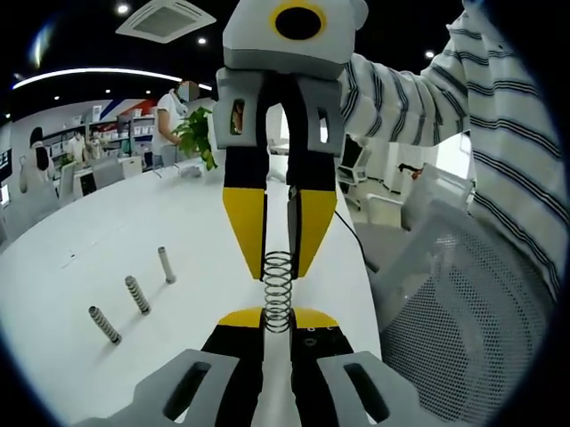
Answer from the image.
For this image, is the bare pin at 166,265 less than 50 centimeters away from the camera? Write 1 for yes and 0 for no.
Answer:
1
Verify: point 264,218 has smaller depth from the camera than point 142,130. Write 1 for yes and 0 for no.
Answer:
1
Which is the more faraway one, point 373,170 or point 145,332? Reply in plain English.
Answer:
Point 373,170, by depth.
